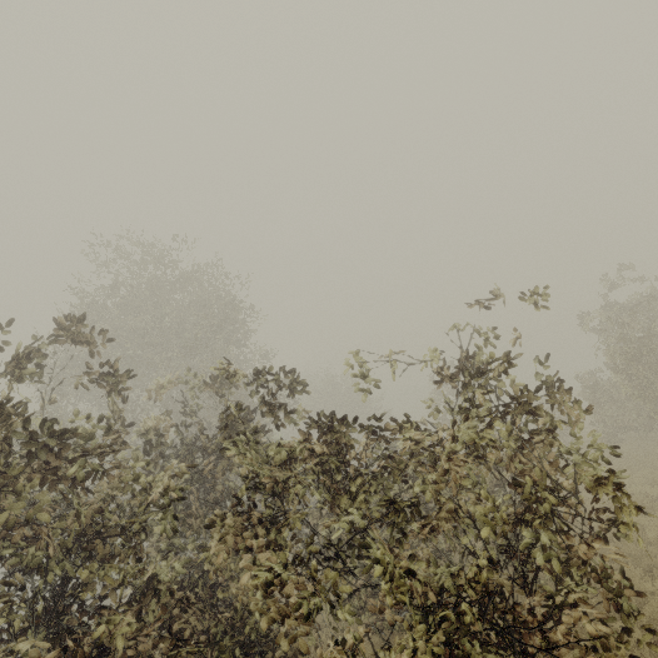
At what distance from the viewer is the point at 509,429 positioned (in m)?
4.28

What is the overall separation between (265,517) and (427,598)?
2.20 metres

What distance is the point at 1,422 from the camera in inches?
157

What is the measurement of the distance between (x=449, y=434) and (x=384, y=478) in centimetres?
109

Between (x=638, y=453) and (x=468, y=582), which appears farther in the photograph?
(x=638, y=453)

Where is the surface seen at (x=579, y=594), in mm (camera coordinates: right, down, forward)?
(2334, 2495, 3730)

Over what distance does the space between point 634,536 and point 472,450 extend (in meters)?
8.40

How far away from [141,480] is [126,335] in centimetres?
1507

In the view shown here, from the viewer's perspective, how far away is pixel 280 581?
3.50 m

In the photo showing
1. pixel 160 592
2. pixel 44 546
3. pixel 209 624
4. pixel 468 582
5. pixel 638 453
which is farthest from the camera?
pixel 638 453

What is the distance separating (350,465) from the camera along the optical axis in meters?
5.28

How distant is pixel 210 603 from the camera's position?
6.65m

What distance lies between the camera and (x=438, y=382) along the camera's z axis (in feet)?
18.2

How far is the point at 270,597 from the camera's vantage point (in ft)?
14.3

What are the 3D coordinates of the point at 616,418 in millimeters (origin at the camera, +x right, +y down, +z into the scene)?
(13898, 4411, 19749)

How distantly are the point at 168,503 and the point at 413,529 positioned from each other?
9.35 feet

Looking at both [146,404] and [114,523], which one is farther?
[146,404]

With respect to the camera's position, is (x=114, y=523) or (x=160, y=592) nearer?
(x=114, y=523)

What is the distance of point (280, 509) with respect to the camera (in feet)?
14.8

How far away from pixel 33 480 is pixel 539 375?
19.8ft

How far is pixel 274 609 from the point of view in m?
3.23

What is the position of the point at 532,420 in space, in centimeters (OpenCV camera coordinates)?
(262, 121, 523)

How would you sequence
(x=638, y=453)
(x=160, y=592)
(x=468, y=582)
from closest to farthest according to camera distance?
1. (x=468, y=582)
2. (x=160, y=592)
3. (x=638, y=453)
